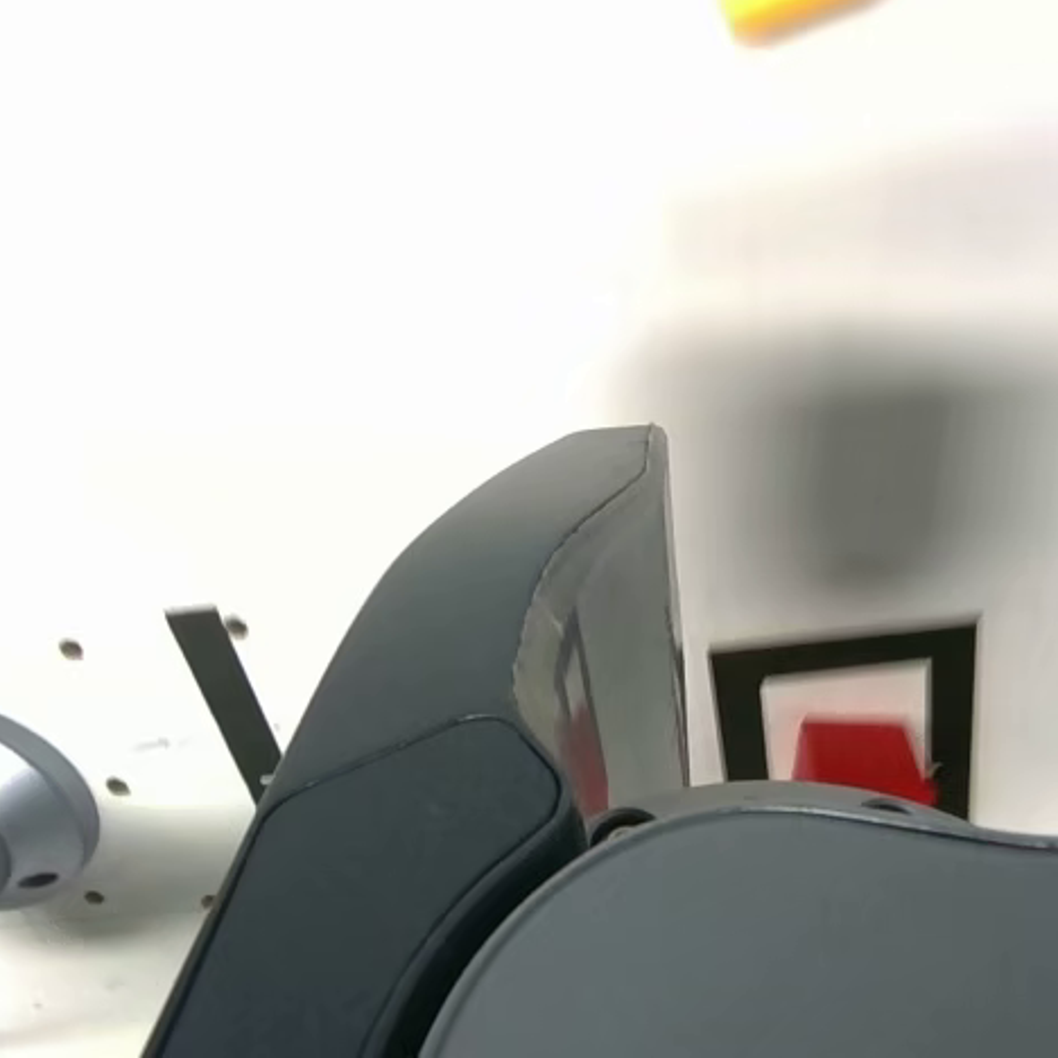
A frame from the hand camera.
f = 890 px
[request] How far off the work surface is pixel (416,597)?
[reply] Its height is 7.4 inches.
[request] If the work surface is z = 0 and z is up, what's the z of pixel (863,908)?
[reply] It's 8.9 inches up.
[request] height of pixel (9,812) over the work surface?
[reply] Its height is 0.7 inches.
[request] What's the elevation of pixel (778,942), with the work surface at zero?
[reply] Its height is 9.0 inches.
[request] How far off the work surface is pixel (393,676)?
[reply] It's 7.9 inches up.
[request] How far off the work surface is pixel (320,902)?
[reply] It's 8.7 inches up.
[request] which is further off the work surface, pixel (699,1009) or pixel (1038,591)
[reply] It's pixel (699,1009).
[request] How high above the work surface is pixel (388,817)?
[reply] Its height is 8.4 inches.
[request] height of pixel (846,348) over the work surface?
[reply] It's 0.0 inches up.
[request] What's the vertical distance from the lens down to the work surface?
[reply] It's 10.4 inches up.
